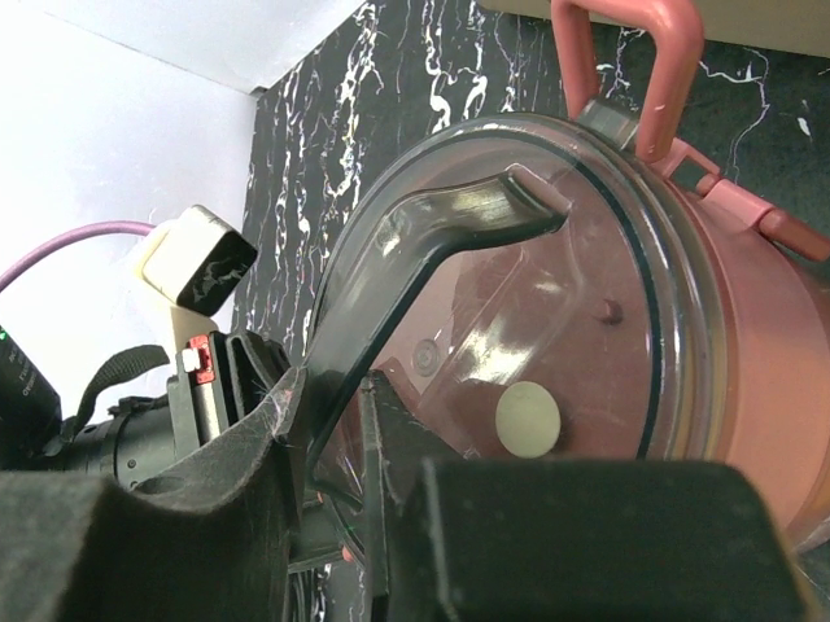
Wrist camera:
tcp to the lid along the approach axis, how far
About 0.7 centimeters
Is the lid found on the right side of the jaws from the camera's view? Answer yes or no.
Yes
